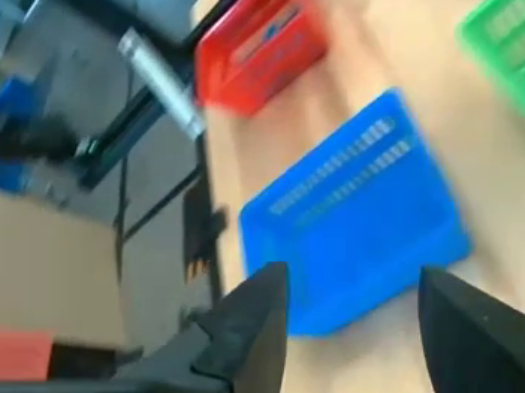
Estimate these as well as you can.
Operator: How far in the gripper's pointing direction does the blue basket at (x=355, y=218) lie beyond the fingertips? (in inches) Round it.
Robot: 10 in
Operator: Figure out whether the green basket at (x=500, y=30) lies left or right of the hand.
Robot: Right
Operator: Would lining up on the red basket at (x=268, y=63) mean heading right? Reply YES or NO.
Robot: NO
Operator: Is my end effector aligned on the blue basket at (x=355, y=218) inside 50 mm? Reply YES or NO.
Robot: NO
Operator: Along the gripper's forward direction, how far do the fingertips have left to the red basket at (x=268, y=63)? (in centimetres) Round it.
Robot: 39 cm
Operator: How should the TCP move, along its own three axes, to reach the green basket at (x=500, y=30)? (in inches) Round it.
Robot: Right by 4 in, then up by 2 in, then forward by 9 in
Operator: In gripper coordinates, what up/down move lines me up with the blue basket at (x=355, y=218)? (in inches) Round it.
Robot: Down by 3 in
